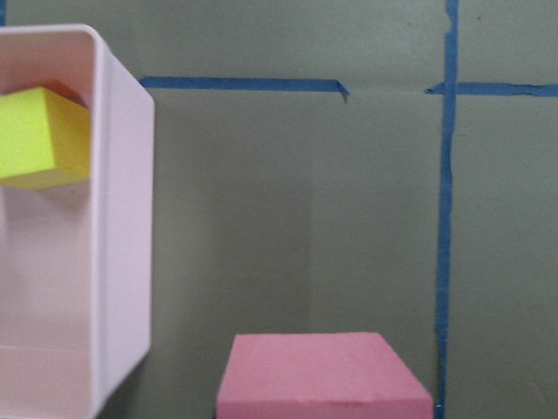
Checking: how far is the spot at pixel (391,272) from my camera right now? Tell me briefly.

Close to 12.8 inches.

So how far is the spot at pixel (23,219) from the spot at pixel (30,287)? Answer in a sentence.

My estimate is 2.4 inches.

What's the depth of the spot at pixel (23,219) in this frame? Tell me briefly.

Close to 13.9 inches.

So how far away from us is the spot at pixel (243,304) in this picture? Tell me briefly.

About 13.2 inches from the camera.

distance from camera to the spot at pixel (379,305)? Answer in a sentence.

The spot at pixel (379,305) sits about 12.8 inches away.

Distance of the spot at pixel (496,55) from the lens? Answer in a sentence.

That's 12.7 inches.

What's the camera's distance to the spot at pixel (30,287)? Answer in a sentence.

The spot at pixel (30,287) sits about 13.8 inches away.

